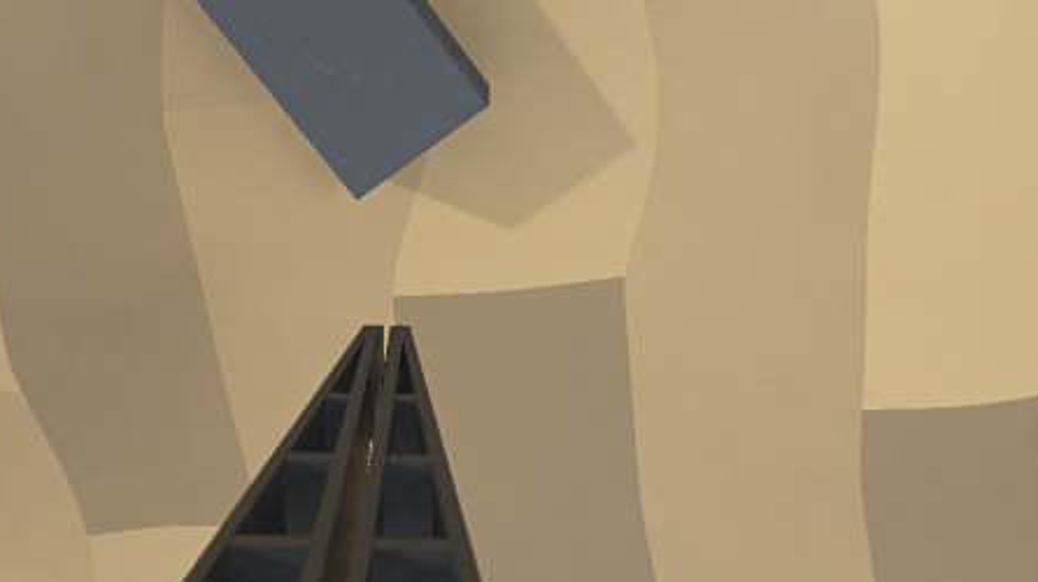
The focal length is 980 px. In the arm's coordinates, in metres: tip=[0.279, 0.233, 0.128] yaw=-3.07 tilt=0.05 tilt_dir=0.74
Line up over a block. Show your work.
Block: pixel (322, 12)
Spot straight below the gripper: (427, 175)
Gap right in the picture ≈ -0.024 m
Gap up in the picture ≈ 0.046 m
Picture right, in the arm's axes = (cos(yaw), sin(yaw)) = (cos(-3.07), sin(-3.07)) = (-0.997, -0.072)
Picture up, in the arm's axes = (-sin(yaw), cos(yaw)) = (0.072, -0.997)
Move = gap right × picture right + gap up × picture up = -0.024 × (-0.997, -0.072) + 0.046 × (0.072, -0.997) = (0.027, -0.044) m
Target = tip + move = (0.279, 0.233) + (0.027, -0.044) = (0.306, 0.189) m
Distance to move = √(0.027² + (-0.044)²) = 0.052 m
Lined up already (within 0.02 m)? 0.052 ≥ 0.02, so no
